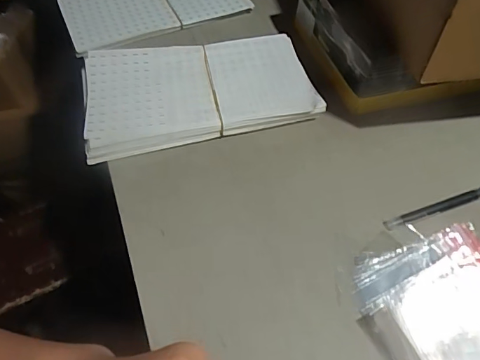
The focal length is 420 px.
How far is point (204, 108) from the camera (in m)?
0.442
